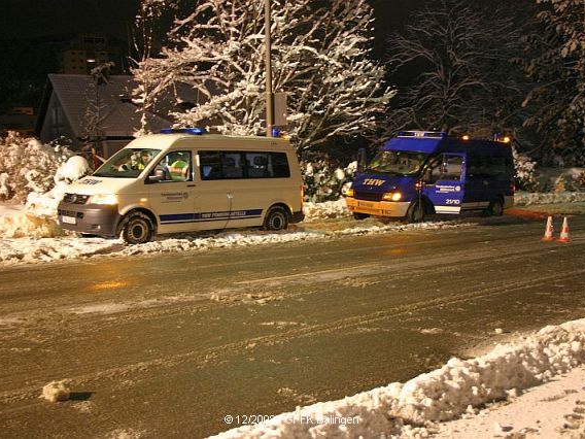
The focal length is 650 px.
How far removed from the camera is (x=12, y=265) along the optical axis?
11063 millimetres

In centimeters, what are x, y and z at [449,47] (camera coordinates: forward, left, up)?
(3391, -816, 891)

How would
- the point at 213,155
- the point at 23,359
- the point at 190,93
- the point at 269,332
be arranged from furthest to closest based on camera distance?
1. the point at 190,93
2. the point at 213,155
3. the point at 269,332
4. the point at 23,359

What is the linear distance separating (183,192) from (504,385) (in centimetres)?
919

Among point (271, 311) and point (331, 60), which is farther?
point (331, 60)

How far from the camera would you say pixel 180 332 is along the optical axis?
23.6 ft

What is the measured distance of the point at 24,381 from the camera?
220 inches

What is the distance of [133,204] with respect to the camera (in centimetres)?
1275

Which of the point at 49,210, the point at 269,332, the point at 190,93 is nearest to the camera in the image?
the point at 269,332

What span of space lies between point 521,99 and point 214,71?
21.1 metres

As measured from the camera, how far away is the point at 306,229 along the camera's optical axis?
16.4 metres

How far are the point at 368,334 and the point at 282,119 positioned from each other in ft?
35.3

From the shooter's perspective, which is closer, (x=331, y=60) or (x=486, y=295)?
(x=486, y=295)

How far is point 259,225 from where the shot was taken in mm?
15172

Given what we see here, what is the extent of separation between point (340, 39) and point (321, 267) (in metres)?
14.3

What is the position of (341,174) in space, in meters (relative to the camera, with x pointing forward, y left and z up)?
(23.31, -1.75, 1.60)

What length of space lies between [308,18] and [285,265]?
544 inches

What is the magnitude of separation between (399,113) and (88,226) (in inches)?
972

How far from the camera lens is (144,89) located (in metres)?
23.7

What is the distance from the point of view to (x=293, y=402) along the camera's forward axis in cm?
532

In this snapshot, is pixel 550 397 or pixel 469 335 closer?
pixel 550 397

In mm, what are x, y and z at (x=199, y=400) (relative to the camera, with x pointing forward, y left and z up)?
(5313, 759, -1471)

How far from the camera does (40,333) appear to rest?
23.0 ft
